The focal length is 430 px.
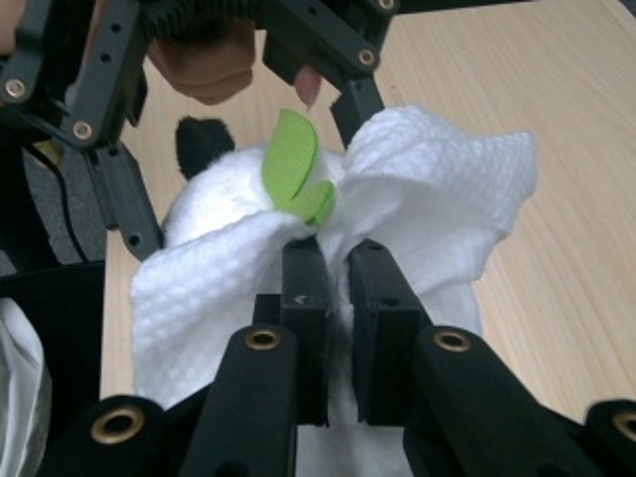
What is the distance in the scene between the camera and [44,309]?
0.412 metres

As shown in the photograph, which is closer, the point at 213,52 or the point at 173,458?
the point at 173,458

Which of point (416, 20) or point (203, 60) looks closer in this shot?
point (203, 60)

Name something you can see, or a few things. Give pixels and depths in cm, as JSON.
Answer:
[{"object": "leaf", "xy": [291, 161], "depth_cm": 11.4}, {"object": "white paper towel", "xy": [452, 189], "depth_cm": 10.6}]

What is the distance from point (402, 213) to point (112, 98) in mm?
97

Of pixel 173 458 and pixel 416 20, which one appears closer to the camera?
pixel 173 458

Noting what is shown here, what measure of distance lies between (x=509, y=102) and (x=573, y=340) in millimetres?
247

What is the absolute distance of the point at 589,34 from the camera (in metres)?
0.515

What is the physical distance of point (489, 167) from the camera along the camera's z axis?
0.375 feet

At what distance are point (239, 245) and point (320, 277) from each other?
0.074ft

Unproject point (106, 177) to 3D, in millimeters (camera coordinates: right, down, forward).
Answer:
(-66, -19, 130)

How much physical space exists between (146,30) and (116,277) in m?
0.235

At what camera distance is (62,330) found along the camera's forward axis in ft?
1.317

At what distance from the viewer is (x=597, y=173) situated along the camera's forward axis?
1.344 feet

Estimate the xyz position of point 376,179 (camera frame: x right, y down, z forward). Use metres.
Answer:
(0.013, -0.013, 0.100)

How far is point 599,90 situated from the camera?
46.7cm

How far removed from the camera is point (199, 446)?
49mm

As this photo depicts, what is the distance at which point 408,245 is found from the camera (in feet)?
0.389
